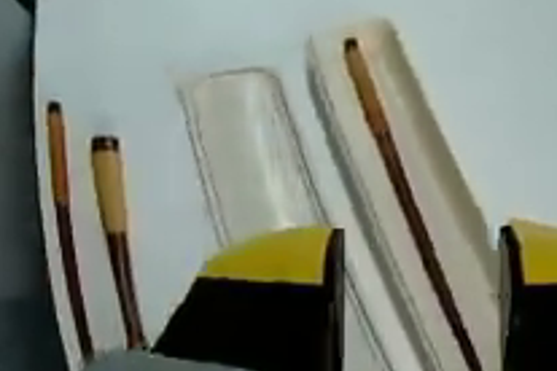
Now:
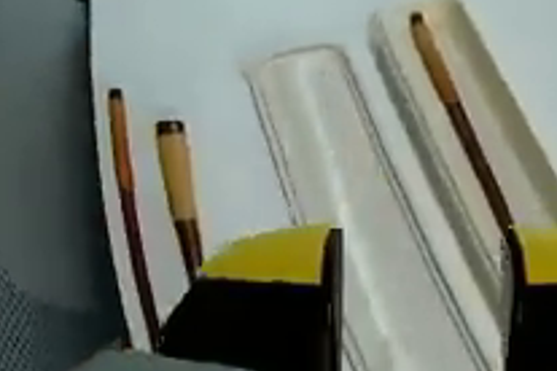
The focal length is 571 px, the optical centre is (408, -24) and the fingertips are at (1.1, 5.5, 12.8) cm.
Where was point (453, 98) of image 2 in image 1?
[382, 125]
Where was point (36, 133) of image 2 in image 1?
out of view
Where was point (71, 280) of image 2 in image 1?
[10, 281]
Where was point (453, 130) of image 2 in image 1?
[379, 158]
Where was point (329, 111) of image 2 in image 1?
[260, 133]
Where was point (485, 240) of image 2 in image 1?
[403, 269]
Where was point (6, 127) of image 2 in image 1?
out of view
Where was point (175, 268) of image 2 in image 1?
[104, 279]
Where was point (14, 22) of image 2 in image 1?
out of view
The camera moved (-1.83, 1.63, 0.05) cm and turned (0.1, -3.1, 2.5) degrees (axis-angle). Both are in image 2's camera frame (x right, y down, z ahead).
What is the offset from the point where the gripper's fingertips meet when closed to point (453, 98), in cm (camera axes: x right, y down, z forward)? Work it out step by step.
Match in image 1: (382, 125)
Lens distortion: small
With the camera's turn undone = (382, 125) rotated by (-0.1, 3.1, -2.5) degrees = (419, 126)
Parallax in x = 419 - 453 = -34 px
Pixels from centre = 419 - 408 = 11 px
Depth = (focal length · move right - pixels from centre · move ahead) / parallax = (571 · (-1.83) - 11 · 0.05) / (-34) = (-1044.93 - 0.55) / (-34) = -1045.48 / (-34) = 30.7 cm
Right of the camera = (x - centre x) · depth / focal length = (453 - 408) · 30.7 / 571 = 2.4 cm
Down from the camera = (y - centre y) · depth / focal length = (98 - (-24)) · 30.7 / 571 = 6.6 cm
Offset = (right, down, depth) - fingertips = (2.4, 6.6, 30.7) - (1.1, 5.5, 12.8) = (1.3, 1.1, 17.9) cm
Would the fingertips close on that exact spot? no
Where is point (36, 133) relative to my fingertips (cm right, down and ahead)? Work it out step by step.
Match in image 1: out of view, so can't triangulate
Depth by eye ≈ 22.9 cm
Right of the camera ≈ -18.3 cm
Down from the camera ≈ 7.7 cm
Offset = (right, down, depth) - fingertips = (-18.3, 7.7, 22.9) - (1.1, 5.5, 12.8) = (-19.4, 2.2, 10.1) cm
Would the fingertips close on that exact spot? no
